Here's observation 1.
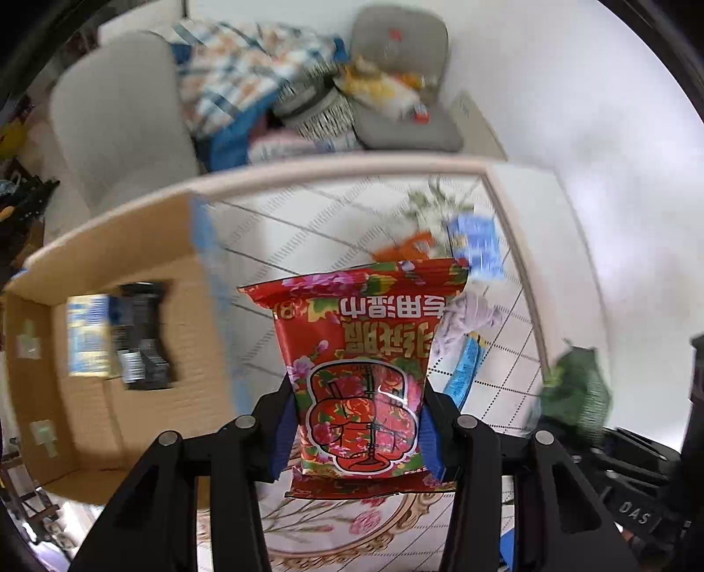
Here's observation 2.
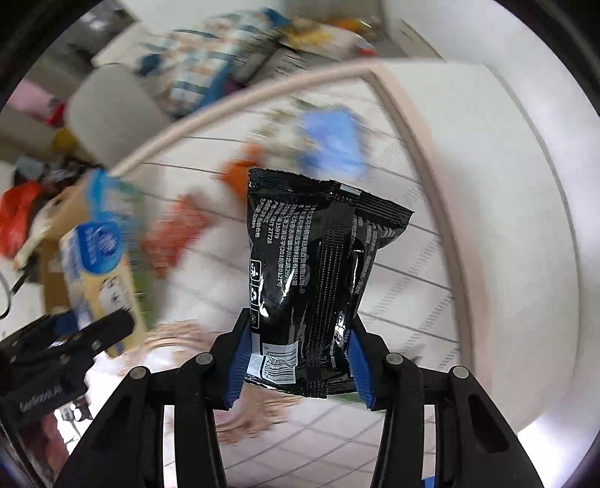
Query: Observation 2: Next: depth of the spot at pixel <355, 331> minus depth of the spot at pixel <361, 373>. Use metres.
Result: Roughly 0.020 m
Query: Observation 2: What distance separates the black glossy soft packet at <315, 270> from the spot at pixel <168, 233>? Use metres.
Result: Roughly 0.259 m
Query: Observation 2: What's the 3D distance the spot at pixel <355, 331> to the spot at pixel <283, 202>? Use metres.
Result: Roughly 0.065 m
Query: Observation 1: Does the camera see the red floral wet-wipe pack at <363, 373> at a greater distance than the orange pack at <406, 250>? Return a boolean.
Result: False
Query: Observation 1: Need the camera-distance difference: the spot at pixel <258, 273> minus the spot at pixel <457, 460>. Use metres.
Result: Roughly 0.223 m
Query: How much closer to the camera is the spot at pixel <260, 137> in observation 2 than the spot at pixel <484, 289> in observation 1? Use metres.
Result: 0.087 m
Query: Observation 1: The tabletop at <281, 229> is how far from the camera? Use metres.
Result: Roughly 0.303 m
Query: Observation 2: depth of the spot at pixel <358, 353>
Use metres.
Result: Roughly 0.087 m
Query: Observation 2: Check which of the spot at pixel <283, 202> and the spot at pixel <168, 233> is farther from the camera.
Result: The spot at pixel <168, 233>
